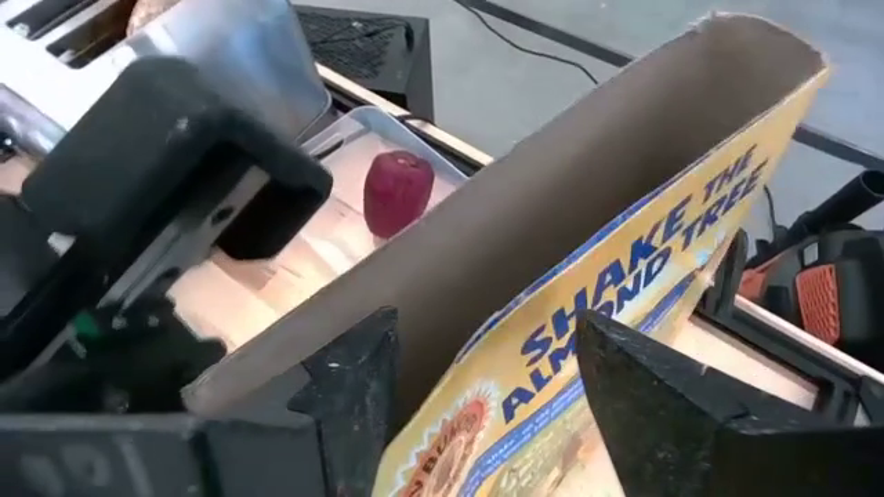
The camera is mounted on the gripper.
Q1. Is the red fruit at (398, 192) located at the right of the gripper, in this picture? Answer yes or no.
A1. No.

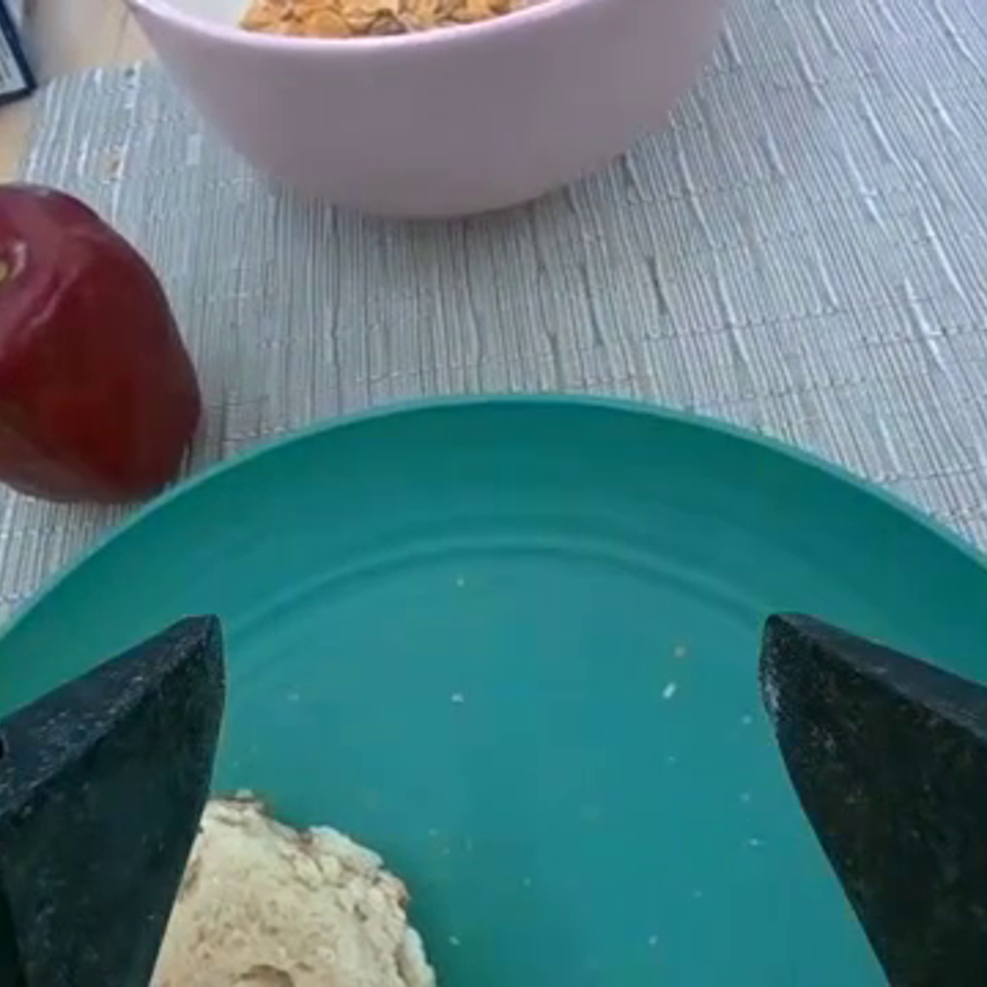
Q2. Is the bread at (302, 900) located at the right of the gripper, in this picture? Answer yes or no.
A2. No.

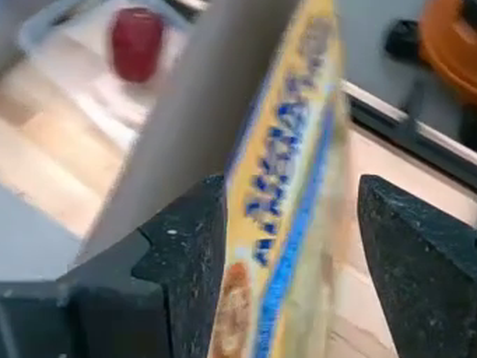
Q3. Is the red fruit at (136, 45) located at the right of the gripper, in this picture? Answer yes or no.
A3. No.

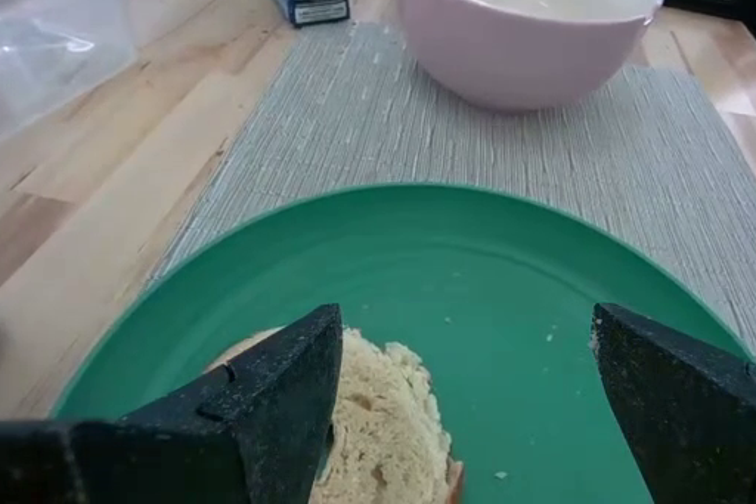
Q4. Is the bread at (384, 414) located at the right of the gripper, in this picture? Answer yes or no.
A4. No.

